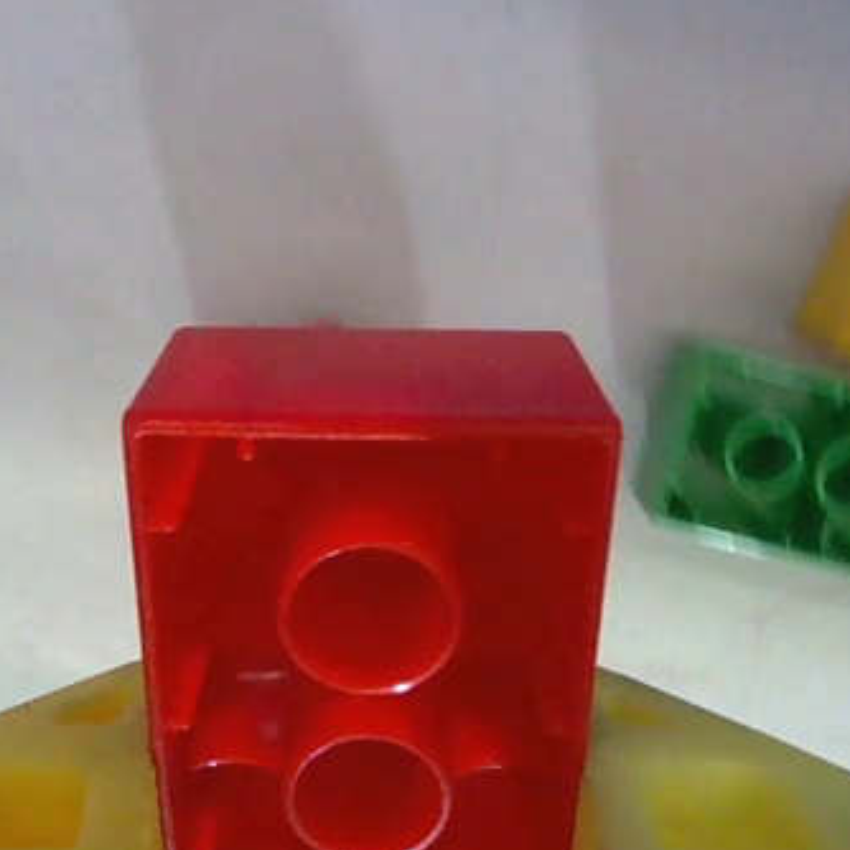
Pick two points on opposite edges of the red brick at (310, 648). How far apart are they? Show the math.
Actual size ≈ 3.1 cm
Edges: (143, 648), (596, 648)
Size in the image = 596 − 143 = 453 px
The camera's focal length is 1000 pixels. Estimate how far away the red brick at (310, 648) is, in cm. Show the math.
Distance = focal length × actual size ÷ size in the image = 1000 × 3.1 ÷ 453 = 6.8 cm
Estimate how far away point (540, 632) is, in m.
0.069
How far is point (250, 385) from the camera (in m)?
0.071
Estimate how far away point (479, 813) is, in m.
0.074
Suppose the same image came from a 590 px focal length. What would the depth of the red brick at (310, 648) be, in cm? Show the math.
Distance = focal length × actual size ÷ size in the image = 590 × 3.1 ÷ 453 = 4.0 cm
